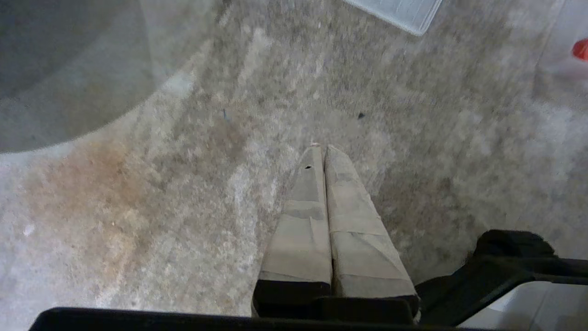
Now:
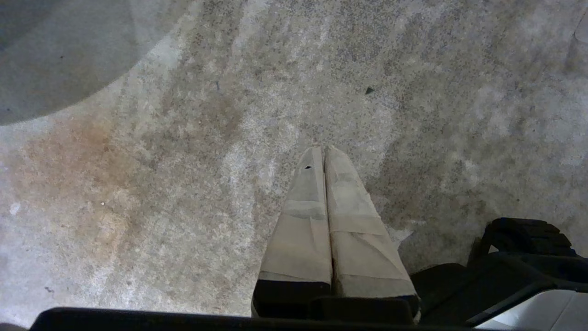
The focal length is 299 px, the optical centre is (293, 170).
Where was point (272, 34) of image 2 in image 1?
[274, 68]
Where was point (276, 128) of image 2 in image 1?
[277, 150]
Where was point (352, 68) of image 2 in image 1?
[345, 96]
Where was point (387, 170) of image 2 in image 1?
[380, 188]
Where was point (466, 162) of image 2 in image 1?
[454, 179]
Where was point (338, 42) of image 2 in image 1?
[332, 74]
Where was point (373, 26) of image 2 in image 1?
[362, 60]
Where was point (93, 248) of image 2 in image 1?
[101, 268]
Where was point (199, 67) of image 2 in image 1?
[208, 97]
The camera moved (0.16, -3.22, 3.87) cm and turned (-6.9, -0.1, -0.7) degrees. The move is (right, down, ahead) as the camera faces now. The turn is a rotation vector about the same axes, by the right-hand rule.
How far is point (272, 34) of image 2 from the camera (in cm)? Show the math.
Match in image 1: (274, 68)
Lens distortion: small
Without the rotation = (274, 68) rotated by (6.9, 0.1, 0.7) degrees = (275, 26)
Shift in y = 26 - 34 = -8 px, too small to triangulate
Depth by eye ≈ 48.7 cm
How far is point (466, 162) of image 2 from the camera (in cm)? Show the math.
Match in image 1: (454, 179)
Lens distortion: small
Without the rotation = (454, 179) rotated by (6.9, 0.1, 0.7) degrees = (455, 145)
Shift in y = 145 - 162 = -17 px
Pixels from centre = 145 - 170 = -25 px
Depth = (focal length * move down - pixels from centre * move ahead) / shift = (299 * (-3.22) - (-25) * 3.87) / (-17) = (-962.78 - (-96.75)) / (-17) = -866.03 / (-17) = 50.9 cm
